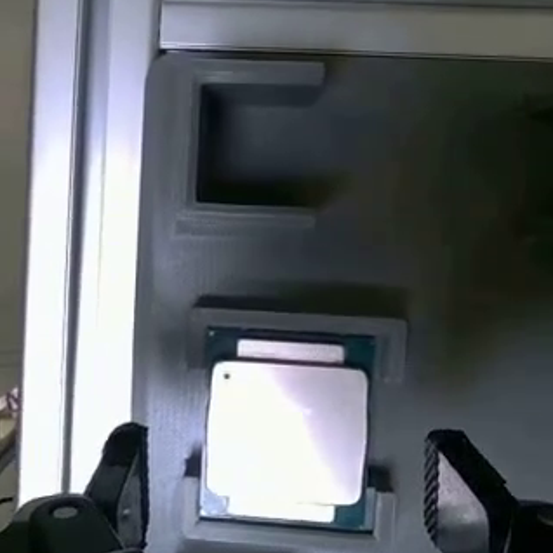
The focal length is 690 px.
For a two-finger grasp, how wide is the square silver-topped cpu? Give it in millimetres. That'd be about 41 mm.
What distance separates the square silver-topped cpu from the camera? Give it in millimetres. The depth is 177 mm.
